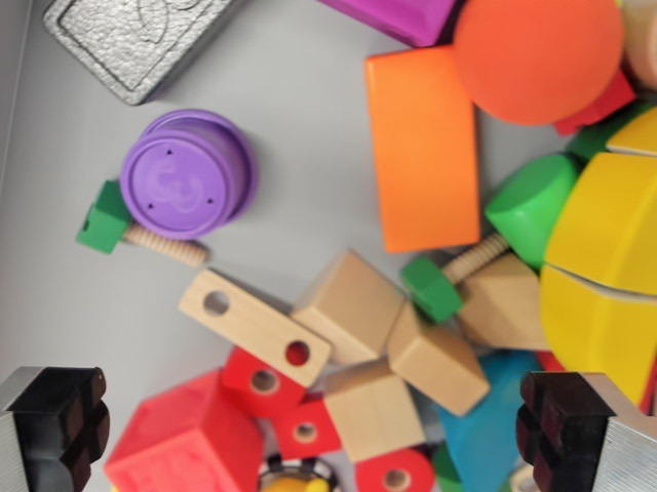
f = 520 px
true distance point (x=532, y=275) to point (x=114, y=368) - 230mm.
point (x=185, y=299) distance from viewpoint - 272mm.
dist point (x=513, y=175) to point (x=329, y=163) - 92mm.
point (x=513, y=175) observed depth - 260mm.
